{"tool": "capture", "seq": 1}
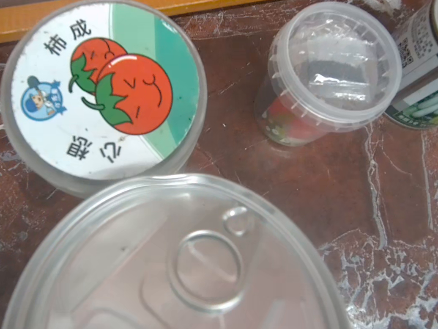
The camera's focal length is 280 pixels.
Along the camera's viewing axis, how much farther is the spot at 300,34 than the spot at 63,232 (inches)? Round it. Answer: 4
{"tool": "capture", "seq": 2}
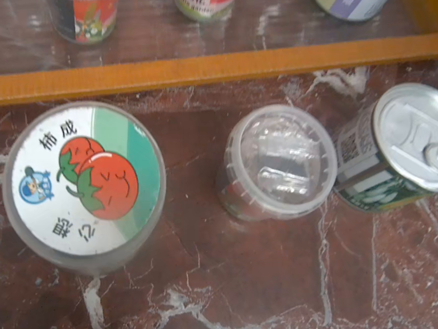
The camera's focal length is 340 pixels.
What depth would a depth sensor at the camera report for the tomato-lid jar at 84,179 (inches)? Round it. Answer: 7
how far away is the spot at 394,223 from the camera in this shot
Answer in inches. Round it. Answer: 12
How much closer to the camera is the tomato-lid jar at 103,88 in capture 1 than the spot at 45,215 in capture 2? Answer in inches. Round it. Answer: 2
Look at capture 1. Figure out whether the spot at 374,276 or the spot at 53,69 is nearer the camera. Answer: spot at 53,69
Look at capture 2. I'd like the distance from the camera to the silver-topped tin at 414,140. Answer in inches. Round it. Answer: 11
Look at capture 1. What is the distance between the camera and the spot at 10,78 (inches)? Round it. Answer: 4
